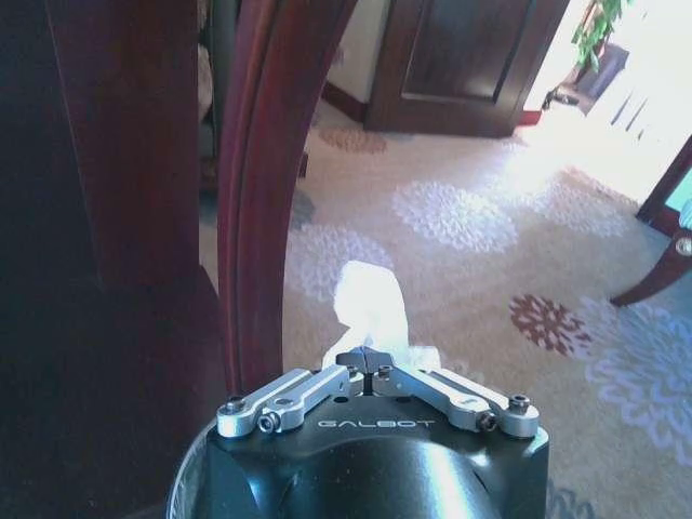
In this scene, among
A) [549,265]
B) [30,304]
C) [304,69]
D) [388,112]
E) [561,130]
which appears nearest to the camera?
[304,69]

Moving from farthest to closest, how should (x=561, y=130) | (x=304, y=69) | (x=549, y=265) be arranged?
1. (x=561, y=130)
2. (x=549, y=265)
3. (x=304, y=69)

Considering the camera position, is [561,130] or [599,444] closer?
[599,444]

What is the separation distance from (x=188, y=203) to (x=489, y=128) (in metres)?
1.81

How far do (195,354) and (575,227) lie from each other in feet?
4.64

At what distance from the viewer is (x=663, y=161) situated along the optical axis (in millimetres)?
2465

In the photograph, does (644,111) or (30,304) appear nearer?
(30,304)

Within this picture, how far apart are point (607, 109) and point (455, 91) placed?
5.500 feet

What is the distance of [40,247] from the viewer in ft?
2.23

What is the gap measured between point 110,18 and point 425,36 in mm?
1500

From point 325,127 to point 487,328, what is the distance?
3.986 feet

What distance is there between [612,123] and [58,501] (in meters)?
3.52

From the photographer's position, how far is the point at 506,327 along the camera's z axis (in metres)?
1.03

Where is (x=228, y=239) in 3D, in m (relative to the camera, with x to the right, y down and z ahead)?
(-0.113, -0.023, 0.424)

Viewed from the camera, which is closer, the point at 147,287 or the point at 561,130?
the point at 147,287

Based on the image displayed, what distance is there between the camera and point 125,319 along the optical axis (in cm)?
73.5

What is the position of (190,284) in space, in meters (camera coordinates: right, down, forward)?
(-0.298, 0.045, 0.834)

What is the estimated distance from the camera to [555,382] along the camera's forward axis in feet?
3.02

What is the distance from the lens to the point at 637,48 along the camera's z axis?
2722 mm

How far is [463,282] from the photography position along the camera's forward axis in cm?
113.6

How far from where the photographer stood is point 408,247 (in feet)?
4.01

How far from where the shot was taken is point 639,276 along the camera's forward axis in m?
1.35

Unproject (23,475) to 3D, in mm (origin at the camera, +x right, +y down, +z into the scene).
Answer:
(-399, 267, 525)
